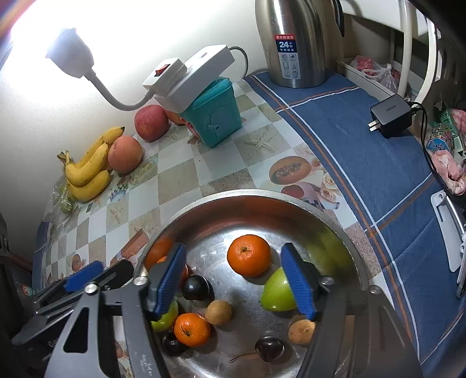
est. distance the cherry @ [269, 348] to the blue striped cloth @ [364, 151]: 25.3 cm
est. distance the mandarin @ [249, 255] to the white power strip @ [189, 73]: 20.7 cm
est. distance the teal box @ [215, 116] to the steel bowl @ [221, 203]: 12.5 cm
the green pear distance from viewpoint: 12.4 cm
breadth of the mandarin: 4.0 cm
